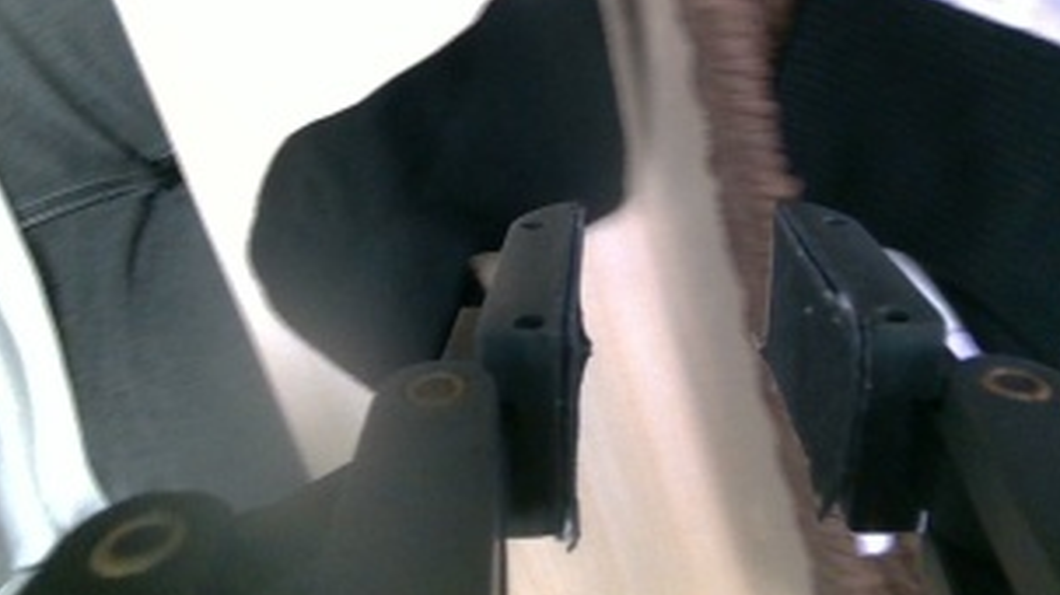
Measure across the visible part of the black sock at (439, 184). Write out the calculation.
Physical span ≈ 14.8 cm
Endpoints: (288, 323), (603, 35)
Span in the image = √((603 − 288)² + (323 − 35)²) = 427 px
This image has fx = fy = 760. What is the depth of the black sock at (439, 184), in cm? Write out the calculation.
Distance = focal length × physical span / span in the image = 760 × 14.8 / 427 = 26.3 cm
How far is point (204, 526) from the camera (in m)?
0.06
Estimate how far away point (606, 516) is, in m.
0.29
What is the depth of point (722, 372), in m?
0.27
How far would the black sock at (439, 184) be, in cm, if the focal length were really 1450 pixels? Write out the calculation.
Distance = focal length × physical span / span in the image = 1450 × 14.8 / 427 = 50.3 cm
